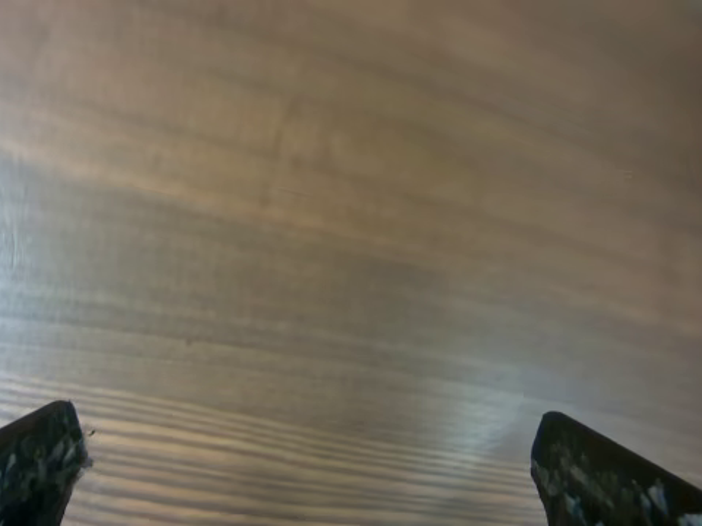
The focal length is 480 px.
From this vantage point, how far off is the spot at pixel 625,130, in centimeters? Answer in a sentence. Seen from the camera, the spot at pixel 625,130 lies at a depth of 47.7 centimeters.
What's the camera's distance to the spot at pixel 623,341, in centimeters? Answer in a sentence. The spot at pixel 623,341 sits 40.8 centimeters from the camera.
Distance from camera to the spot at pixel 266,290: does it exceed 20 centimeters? yes
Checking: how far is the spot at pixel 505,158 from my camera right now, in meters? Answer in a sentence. The z-distance from the camera to the spot at pixel 505,158 is 0.409 meters.
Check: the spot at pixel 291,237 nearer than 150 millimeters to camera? no
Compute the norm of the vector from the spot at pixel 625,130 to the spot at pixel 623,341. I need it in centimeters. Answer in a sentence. A string stretched from the spot at pixel 625,130 to the spot at pixel 623,341 would measure 20.8 centimeters.
